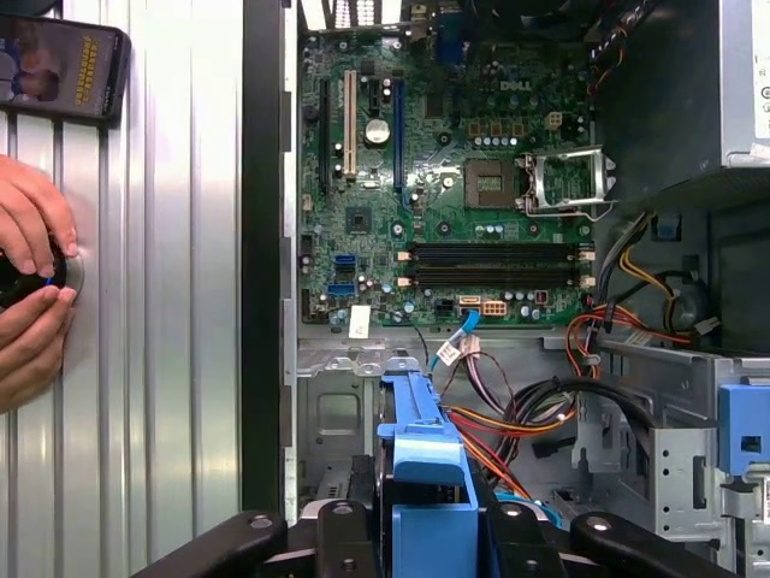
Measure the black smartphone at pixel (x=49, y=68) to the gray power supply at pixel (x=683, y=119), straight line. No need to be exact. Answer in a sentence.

The black smartphone at pixel (x=49, y=68) and the gray power supply at pixel (x=683, y=119) are 491 mm apart.

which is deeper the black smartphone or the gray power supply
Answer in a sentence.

Between the black smartphone and the gray power supply, the one lying at greater depth is the black smartphone.

